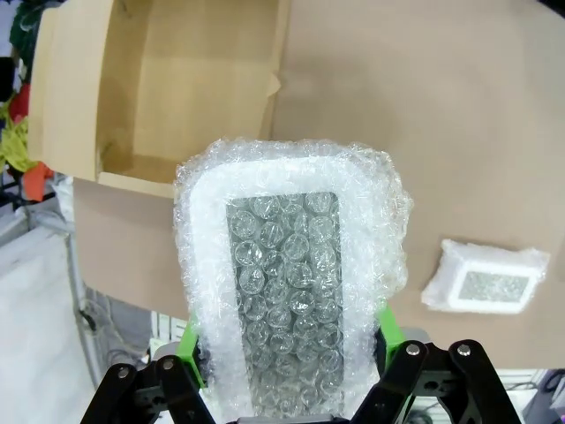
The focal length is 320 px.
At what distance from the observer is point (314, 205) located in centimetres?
10.7

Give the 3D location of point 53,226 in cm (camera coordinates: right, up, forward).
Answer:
(-128.6, -5.5, 145.7)

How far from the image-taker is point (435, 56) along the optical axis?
32.4 cm

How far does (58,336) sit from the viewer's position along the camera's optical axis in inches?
55.60

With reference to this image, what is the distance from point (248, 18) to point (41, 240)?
64.73 inches

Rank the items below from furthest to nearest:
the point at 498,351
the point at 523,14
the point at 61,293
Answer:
the point at 61,293 → the point at 498,351 → the point at 523,14

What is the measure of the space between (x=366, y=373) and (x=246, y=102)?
32.7 centimetres

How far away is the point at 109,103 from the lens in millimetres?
315

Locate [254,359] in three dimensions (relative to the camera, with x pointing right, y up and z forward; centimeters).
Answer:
(-1.1, -5.3, 11.2)

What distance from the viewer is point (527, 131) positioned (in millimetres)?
334

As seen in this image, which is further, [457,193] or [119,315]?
[119,315]

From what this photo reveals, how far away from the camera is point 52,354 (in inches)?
53.09

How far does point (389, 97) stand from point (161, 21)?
302 millimetres

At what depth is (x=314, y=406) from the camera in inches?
4.64

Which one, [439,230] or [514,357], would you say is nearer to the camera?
[439,230]

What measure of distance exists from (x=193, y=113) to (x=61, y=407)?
6.734ft

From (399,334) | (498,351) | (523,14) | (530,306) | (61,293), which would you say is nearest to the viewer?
(399,334)

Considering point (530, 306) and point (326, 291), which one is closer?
point (326, 291)

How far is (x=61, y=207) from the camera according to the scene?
1.376 meters

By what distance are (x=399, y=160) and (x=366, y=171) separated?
11.37 inches

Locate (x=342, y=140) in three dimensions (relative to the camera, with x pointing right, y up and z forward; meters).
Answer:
(0.067, 0.090, 0.369)

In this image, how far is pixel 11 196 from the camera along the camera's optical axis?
4.482 ft
